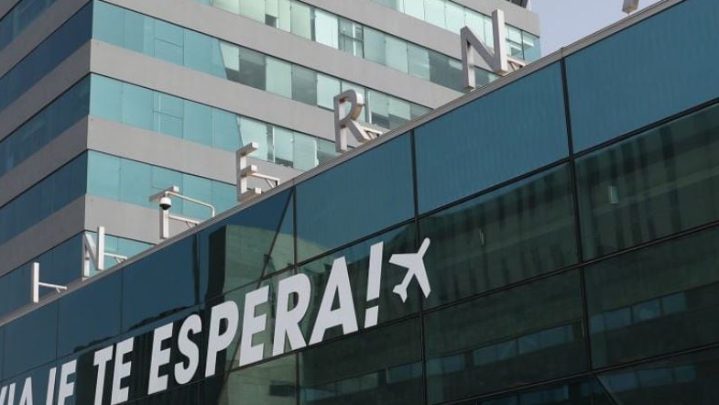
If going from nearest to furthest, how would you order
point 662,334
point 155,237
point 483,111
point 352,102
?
point 662,334 → point 483,111 → point 352,102 → point 155,237

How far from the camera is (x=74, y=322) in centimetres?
3174

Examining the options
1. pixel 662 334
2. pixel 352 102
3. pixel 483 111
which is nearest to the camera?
pixel 662 334

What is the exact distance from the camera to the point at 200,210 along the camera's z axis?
4731 cm

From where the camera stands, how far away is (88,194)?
42.8 m

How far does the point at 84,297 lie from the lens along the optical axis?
3160 cm

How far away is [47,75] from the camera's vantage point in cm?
4695

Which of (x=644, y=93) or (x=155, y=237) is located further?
(x=155, y=237)

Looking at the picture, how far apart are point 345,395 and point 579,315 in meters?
5.36

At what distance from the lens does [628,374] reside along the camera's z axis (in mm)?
18044

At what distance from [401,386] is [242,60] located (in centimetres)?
2915

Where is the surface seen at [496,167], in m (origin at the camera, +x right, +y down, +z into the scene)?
(2.26, -0.57, 20.77)

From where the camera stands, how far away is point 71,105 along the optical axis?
147ft

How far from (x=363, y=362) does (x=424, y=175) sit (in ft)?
11.6

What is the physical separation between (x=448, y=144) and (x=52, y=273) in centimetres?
2623

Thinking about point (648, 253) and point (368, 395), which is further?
point (368, 395)

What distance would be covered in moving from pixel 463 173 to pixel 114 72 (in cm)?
2593

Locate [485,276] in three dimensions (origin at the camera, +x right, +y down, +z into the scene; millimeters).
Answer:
(2060, 1226, 20405)

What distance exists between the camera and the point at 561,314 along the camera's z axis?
1914cm

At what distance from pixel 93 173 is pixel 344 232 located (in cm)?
2186

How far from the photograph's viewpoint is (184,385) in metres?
26.7

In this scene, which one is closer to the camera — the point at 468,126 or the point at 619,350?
the point at 619,350

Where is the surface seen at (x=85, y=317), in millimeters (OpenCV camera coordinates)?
(-7146, 2985, 31271)
